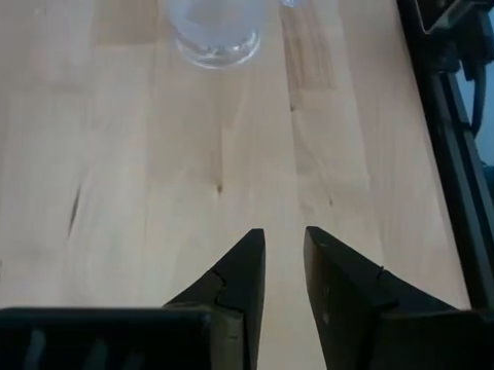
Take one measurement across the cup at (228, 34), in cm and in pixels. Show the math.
True size ~ 6.3 cm
Edges: (176, 34), (259, 34)
Size in the image = 259 - 176 = 83 px
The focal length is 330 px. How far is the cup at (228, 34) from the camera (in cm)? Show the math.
Distance from the camera = focal length * true size / size in the image = 330 * 6.3 / 83 = 25.0 cm
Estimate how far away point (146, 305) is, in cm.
18.6
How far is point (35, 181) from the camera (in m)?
0.205
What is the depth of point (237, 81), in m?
0.237
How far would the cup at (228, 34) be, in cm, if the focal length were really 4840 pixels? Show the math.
Distance from the camera = focal length * true size / size in the image = 4840 * 6.3 / 83 = 367.4 cm
